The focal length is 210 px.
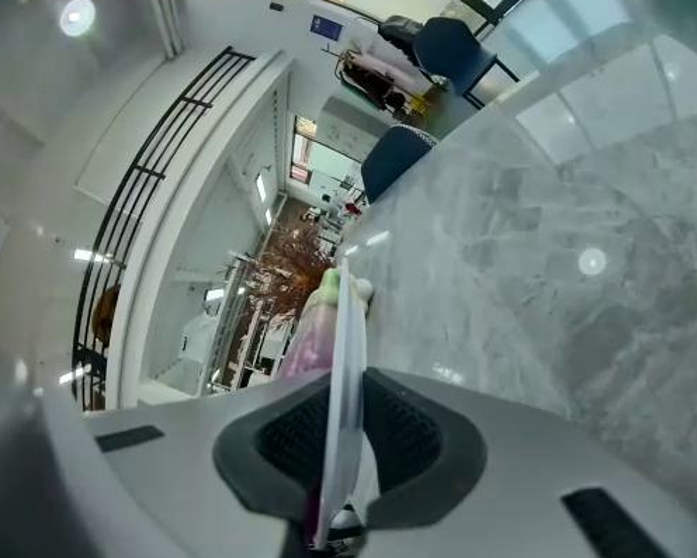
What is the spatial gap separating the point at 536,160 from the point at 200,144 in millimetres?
3540

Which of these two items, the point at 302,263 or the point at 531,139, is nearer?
the point at 531,139

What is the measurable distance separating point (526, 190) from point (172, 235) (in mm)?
3246

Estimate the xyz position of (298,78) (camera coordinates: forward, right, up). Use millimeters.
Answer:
(2757, -911, 3433)

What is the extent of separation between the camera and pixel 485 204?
22.2 cm

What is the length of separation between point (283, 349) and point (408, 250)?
2746 mm

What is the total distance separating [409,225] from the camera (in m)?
0.401

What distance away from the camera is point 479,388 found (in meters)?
0.158

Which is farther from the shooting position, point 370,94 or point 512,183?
point 370,94

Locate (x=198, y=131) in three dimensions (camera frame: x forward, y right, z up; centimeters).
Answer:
(228.2, -214.8, 204.8)

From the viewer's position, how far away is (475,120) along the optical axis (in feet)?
0.910

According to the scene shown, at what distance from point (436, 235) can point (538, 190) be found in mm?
162

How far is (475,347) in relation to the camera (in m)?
0.180

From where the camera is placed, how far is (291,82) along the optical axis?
2896mm

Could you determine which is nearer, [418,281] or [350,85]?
[418,281]

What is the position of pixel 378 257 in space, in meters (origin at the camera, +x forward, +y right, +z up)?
(0.503, 0.072, 0.051)

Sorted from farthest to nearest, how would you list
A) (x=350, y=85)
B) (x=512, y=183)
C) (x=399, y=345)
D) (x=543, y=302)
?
1. (x=350, y=85)
2. (x=399, y=345)
3. (x=512, y=183)
4. (x=543, y=302)

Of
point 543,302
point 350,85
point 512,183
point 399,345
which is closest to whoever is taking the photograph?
point 543,302

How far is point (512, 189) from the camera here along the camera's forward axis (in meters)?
0.186

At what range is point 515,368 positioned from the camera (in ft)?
0.443

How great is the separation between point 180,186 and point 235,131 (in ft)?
3.501

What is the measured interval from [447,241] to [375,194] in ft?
1.615

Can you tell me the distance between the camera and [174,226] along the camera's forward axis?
2.269 m
